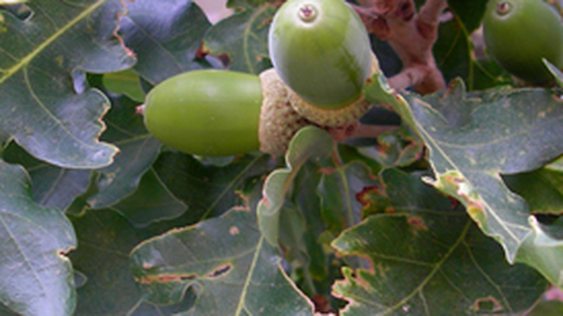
Give the depth of the acorn at (220, 113) relative to the camera. Answer: About 23.4 cm.
Tell me how long the acorn at (220, 113) is, end to end. Answer: About 3.1 cm.
Would you mind estimating how wide the acorn at (220, 113) is? Answer: About 1.6 cm.
